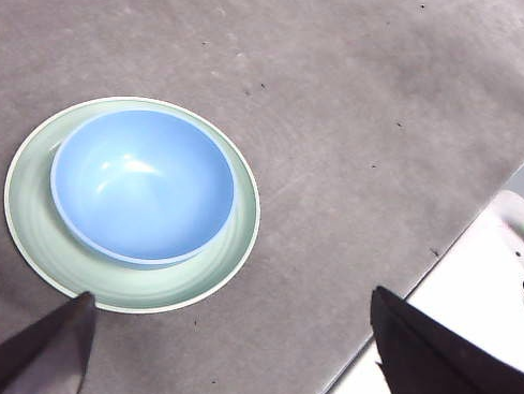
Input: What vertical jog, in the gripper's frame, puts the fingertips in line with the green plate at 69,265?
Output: The up/down move of the end effector in its own frame that lines it up with the green plate at 69,265 is 10.8 centimetres down.
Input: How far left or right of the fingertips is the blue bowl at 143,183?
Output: 8.0 centimetres to the left to line up with the blue bowl at 143,183.
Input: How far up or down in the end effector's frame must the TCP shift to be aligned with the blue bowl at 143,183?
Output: For the arm to point straight at the blue bowl at 143,183, its up/down shift in the gripper's frame is 7.3 centimetres down.
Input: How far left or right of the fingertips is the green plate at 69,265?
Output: 12.2 centimetres to the left to line up with the green plate at 69,265.
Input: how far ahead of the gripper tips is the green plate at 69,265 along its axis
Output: Roughly 20.9 centimetres ahead of the tips.
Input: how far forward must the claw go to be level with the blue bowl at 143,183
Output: Close to 28.8 centimetres.
